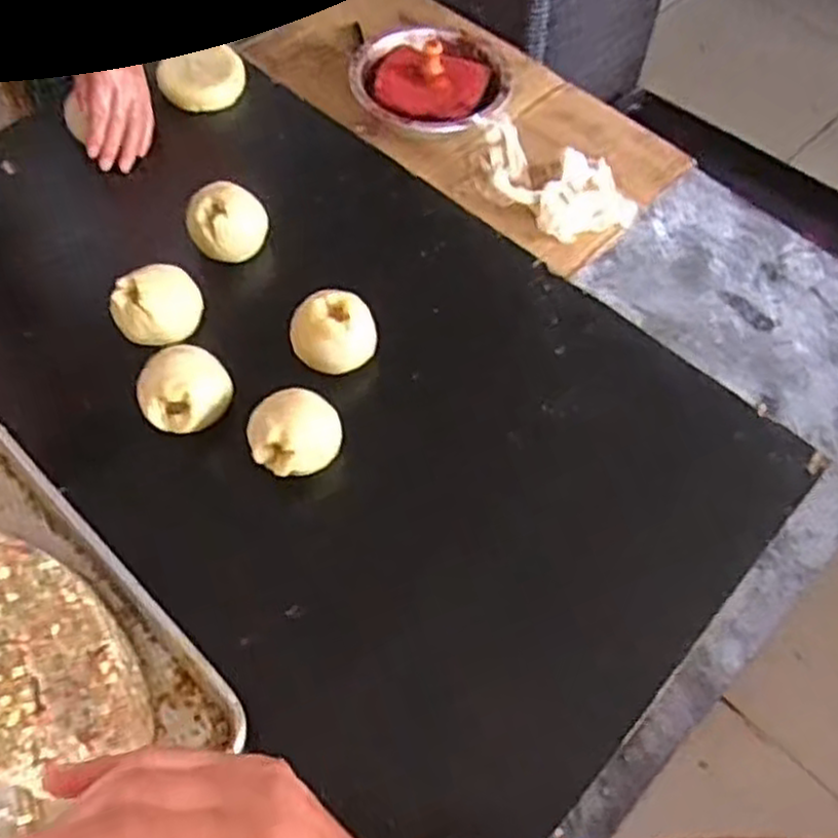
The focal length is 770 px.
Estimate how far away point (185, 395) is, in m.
0.65
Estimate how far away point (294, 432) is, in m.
0.64
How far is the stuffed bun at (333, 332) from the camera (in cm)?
71.8
